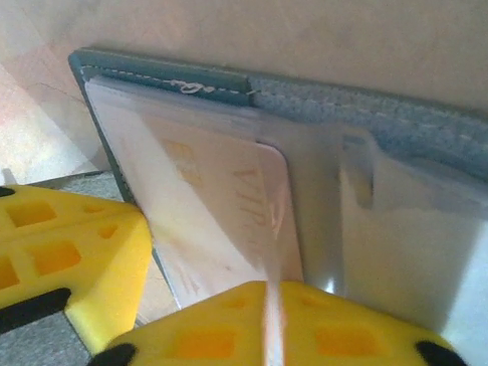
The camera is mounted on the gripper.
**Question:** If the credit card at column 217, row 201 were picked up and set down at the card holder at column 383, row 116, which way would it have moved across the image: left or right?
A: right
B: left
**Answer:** A

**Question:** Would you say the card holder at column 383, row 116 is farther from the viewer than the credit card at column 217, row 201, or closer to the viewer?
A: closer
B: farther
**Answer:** A

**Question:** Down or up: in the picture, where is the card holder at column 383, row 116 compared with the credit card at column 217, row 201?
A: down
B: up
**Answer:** B

